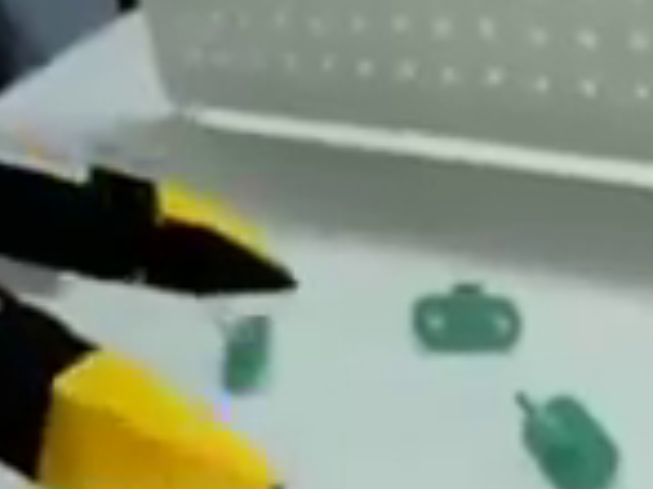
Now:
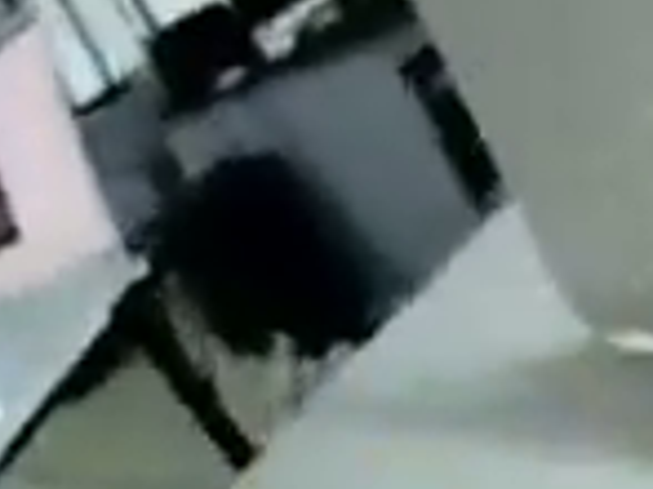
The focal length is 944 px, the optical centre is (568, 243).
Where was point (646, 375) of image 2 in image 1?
[225, 147]
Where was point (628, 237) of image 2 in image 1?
[221, 17]
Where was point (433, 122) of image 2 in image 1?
out of view
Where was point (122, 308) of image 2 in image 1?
out of view
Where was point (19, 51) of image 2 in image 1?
out of view
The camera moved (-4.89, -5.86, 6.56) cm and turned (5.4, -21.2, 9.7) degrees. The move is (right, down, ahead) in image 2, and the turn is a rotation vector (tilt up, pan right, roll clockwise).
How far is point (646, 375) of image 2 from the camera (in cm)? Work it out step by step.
Same point in image 1: (225, 147)
Lens distortion: too large to triangulate
Depth ≈ 52.1 cm
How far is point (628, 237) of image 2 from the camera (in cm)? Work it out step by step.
Same point in image 1: (221, 17)
Lens distortion: too large to triangulate
Depth ≈ 49.9 cm
